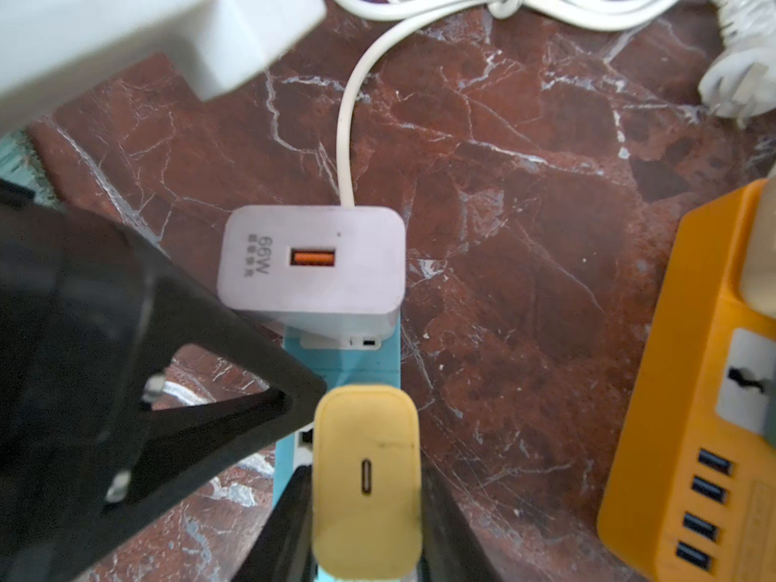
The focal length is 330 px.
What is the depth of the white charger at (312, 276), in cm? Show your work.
Real size ≈ 5.0 cm
Edges: (218, 274), (405, 278)
Size in pixels = sqrt((405 - 218)^2 + (278 - 274)^2) = 187 px
Distance from the camera = focal length * real size / size in pixels = 330 * 5.0 / 187 = 8.8 cm
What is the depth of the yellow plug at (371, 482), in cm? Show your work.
Real size ≈ 2.7 cm
Edges: (312, 482), (420, 482)
Size in pixels = 420 - 312 = 108 px
Distance from the camera = focal length * real size / size in pixels = 330 * 2.7 / 108 = 8.3 cm
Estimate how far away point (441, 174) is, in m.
0.180
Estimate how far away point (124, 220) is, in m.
0.186
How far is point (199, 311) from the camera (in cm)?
7.1
